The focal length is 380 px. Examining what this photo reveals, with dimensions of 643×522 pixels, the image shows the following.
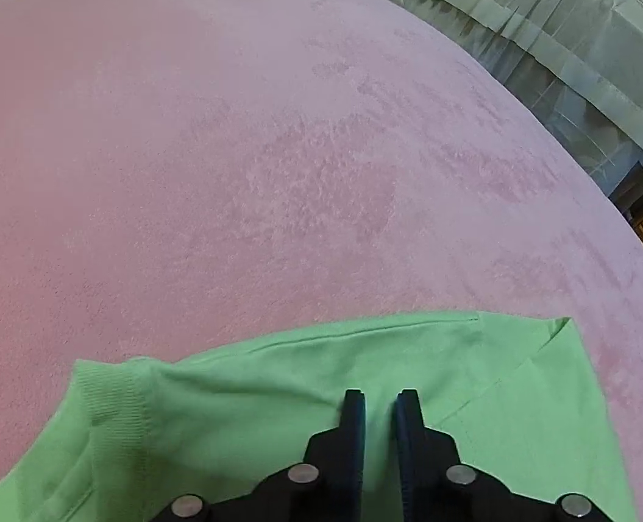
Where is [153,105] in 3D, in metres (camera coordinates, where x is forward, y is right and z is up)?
(0.164, -0.085, 0.079)

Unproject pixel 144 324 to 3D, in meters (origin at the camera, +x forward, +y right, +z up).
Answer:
(0.105, -0.055, -0.018)

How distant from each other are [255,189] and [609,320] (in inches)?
7.80

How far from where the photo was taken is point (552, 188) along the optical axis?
0.220 m

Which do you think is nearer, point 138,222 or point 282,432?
point 282,432

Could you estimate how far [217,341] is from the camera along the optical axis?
0.107 m

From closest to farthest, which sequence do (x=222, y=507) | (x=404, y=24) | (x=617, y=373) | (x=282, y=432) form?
(x=222, y=507), (x=282, y=432), (x=617, y=373), (x=404, y=24)

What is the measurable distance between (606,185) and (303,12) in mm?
721

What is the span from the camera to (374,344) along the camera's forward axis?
0.384 ft

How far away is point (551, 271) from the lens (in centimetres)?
16.8

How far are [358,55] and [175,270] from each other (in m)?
0.214

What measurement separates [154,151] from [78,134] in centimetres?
4.6

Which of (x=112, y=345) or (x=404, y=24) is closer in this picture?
(x=112, y=345)

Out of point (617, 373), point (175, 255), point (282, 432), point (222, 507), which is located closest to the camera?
point (222, 507)

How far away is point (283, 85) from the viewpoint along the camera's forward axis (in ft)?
0.645

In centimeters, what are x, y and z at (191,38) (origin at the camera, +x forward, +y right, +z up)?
(21.4, -9.3, 15.4)

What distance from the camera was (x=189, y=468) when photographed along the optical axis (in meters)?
0.085

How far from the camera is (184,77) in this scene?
0.183 metres

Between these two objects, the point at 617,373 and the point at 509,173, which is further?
the point at 509,173

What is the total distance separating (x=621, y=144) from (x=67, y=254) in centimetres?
87.7

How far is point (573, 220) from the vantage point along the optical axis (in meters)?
0.206

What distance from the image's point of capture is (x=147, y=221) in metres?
0.126

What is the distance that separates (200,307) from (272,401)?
37 millimetres
